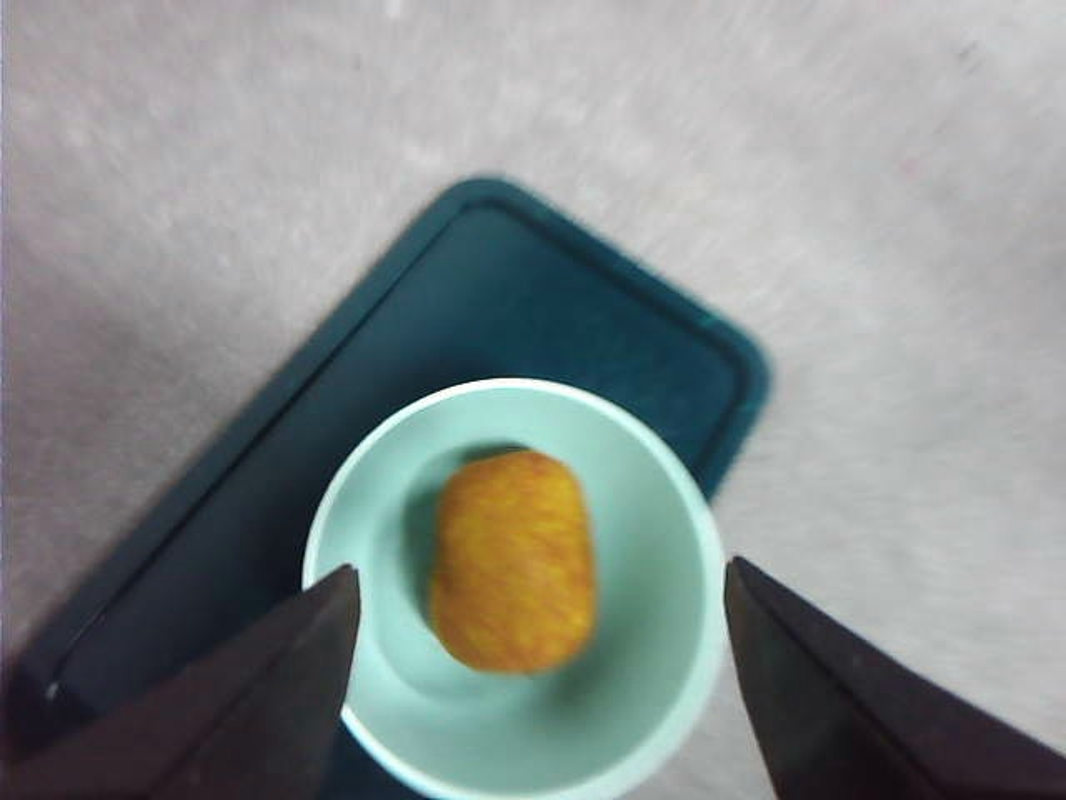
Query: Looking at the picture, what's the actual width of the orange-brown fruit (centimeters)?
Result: I'd estimate 5 centimeters.
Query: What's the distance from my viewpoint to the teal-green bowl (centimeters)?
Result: Approximately 23 centimeters.
